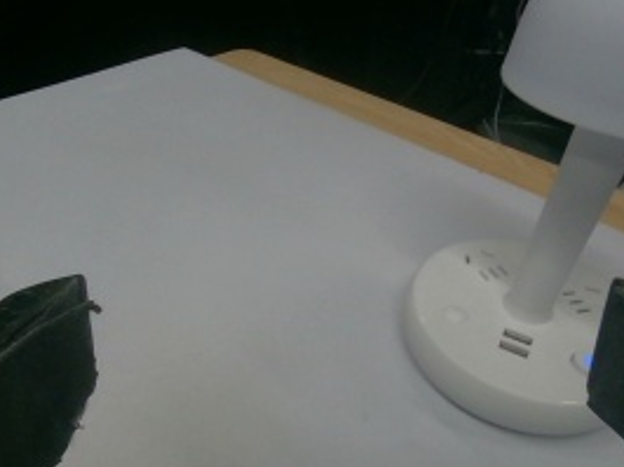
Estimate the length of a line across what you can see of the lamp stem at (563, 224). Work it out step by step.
Actual size ≈ 2.0 cm
Edge pixels: (543, 214), (587, 236)
Size in pixels = √((587 − 543)² + (236 − 214)²) = 49 px
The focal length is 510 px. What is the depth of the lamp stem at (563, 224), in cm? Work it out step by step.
Depth = focal length × actual size ÷ size in pixels = 510 × 2.0 ÷ 49 = 20.8 cm
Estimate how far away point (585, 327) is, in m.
0.247
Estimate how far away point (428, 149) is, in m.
0.482
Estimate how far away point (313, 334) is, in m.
0.280
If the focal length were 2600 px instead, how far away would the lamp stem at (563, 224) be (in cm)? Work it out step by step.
Depth = focal length × actual size ÷ size in pixels = 2600 × 2.0 ÷ 49 = 106.1 cm
